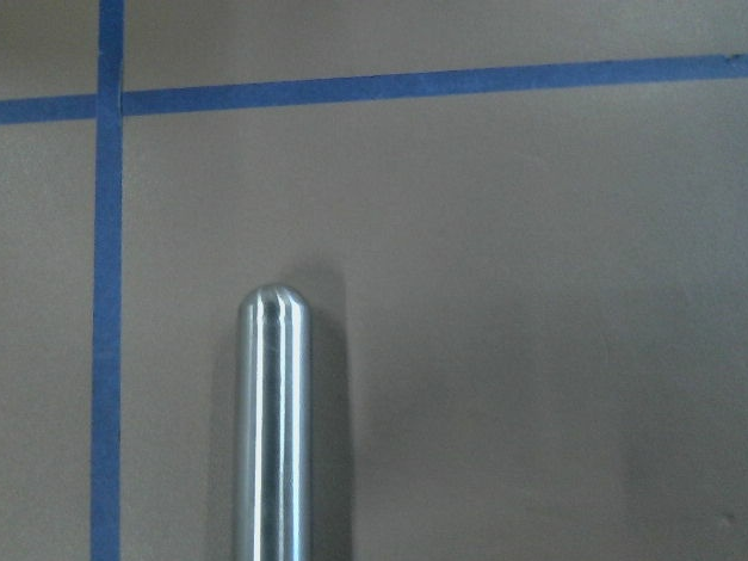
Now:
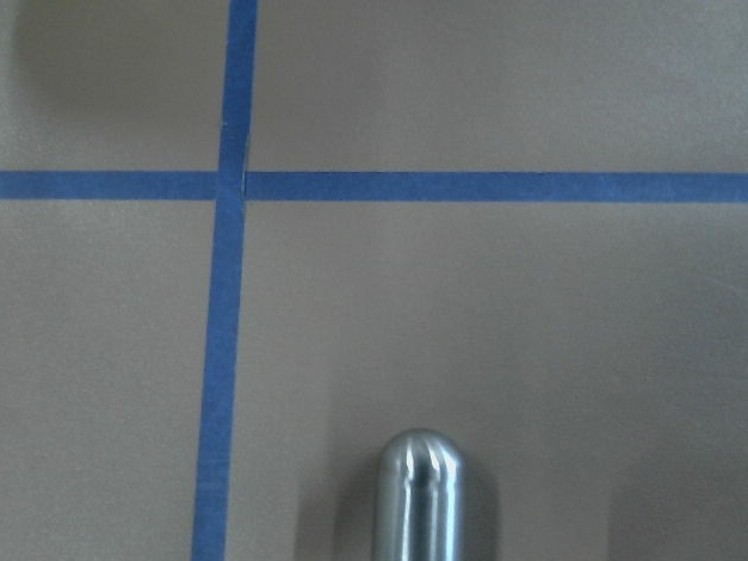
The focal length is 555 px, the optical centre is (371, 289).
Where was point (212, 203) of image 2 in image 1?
[94, 121]
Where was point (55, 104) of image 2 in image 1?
out of view
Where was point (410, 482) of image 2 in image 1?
[261, 319]
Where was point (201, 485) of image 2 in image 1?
[97, 354]
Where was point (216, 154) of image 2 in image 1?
[95, 79]
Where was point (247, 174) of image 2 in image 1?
[122, 94]
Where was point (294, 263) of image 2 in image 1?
[166, 165]
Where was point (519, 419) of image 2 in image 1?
[361, 277]
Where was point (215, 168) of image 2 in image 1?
[94, 91]
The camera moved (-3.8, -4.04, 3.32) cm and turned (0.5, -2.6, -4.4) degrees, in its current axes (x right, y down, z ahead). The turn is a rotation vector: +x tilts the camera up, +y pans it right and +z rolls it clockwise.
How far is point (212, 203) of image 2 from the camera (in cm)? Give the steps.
Same point in image 1: (94, 121)
Lens distortion: small
With the camera's turn undone = (94, 121) rotated by (-0.5, 2.6, 4.4) degrees = (139, 110)
Shift in y = 110 - 203 = -93 px
Pixels from centre = 110 - 289 = -179 px
Depth = (focal length * move down - pixels from centre * move ahead) / shift = (555 * (-4.04) - (-179) * 3.32) / (-93) = (-2242.2 - (-594.28)) / (-93) = -1647.92 / (-93) = 17.7 cm
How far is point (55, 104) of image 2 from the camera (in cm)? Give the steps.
Same point in image 1: out of view, so can't triangulate
Depth: about 18.6 cm
